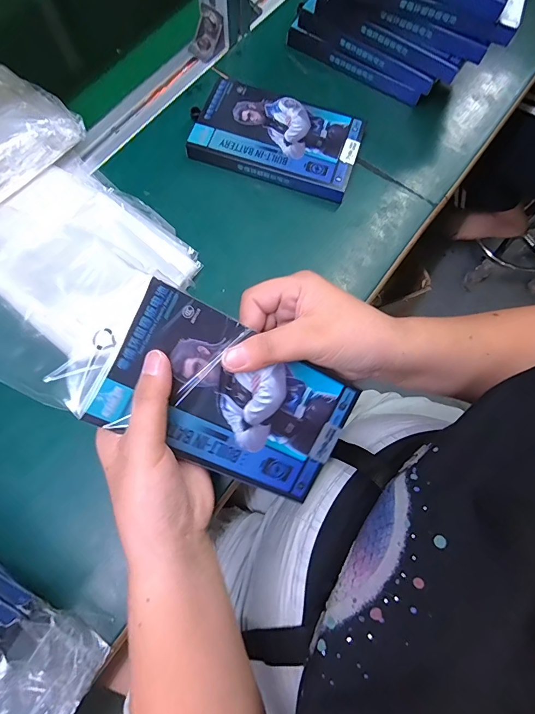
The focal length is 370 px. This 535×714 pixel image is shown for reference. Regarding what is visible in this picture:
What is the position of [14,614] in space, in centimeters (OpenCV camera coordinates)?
(-16.2, 16.4, 23.6)

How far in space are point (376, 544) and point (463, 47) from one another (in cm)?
45.2

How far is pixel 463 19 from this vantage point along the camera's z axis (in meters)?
0.343

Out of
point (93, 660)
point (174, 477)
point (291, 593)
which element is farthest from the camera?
point (291, 593)

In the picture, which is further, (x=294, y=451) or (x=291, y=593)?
(x=291, y=593)

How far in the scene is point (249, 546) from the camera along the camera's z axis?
40.6cm

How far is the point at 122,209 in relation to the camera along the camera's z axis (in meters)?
0.352

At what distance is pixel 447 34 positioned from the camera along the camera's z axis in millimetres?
356

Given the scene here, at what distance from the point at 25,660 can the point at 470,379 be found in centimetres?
35.2

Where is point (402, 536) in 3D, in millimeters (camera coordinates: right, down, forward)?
(71, 94, 194)

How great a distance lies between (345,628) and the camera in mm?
179

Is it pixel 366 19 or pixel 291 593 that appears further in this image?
pixel 366 19

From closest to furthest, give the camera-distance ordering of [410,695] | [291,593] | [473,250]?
[410,695] → [291,593] → [473,250]

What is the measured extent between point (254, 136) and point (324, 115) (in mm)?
78

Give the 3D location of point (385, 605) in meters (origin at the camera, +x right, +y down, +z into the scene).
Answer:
(0.057, 0.120, 0.180)

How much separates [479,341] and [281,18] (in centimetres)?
43.4

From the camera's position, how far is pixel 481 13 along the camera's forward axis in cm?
33.6

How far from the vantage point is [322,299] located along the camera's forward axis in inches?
9.75

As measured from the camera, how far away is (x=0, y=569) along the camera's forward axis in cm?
26.6

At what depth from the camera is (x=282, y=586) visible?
1.038ft

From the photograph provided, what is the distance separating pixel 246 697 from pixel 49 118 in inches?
18.64

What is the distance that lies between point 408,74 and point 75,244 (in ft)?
1.261

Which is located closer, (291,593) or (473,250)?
(291,593)
